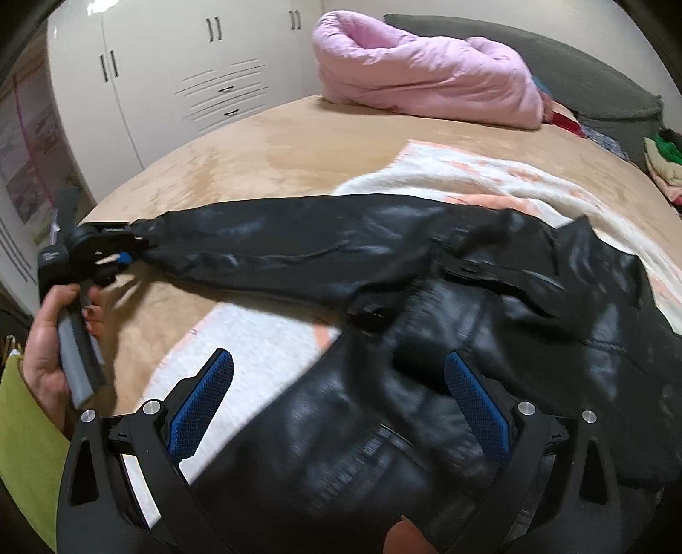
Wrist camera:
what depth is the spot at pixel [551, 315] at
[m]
0.149
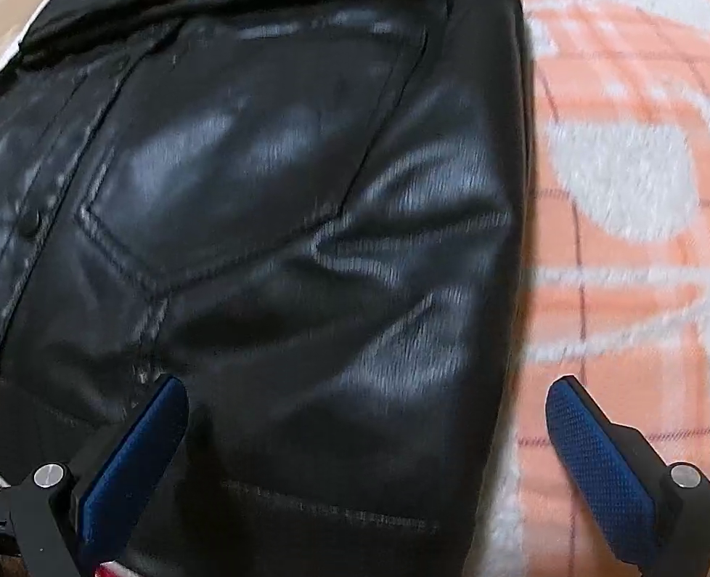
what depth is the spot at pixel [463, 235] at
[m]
0.114
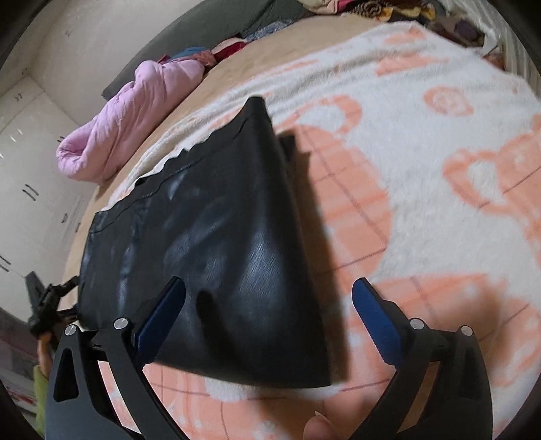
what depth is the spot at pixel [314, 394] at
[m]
0.090
